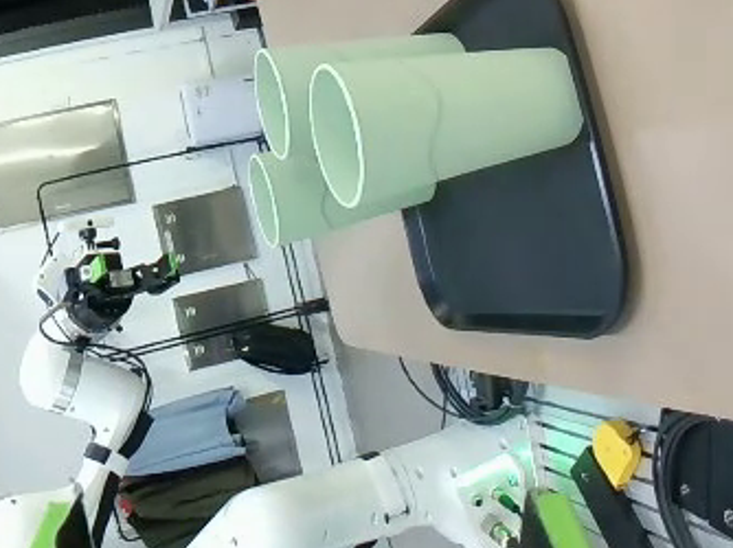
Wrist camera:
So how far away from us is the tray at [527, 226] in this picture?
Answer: From where the picture was taken, the tray at [527, 226] is about 0.595 meters away.
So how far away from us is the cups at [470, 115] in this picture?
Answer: From where the picture was taken, the cups at [470, 115] is about 0.453 meters away.
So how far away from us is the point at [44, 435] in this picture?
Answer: From where the picture was taken, the point at [44, 435] is about 3.952 meters away.
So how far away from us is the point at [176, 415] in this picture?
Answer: From where the picture was taken, the point at [176, 415] is about 4.072 meters away.
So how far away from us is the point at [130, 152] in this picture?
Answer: From where the picture was taken, the point at [130, 152] is about 4.205 meters away.
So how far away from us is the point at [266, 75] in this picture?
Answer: From where the picture was taken, the point at [266, 75] is about 0.611 meters away.
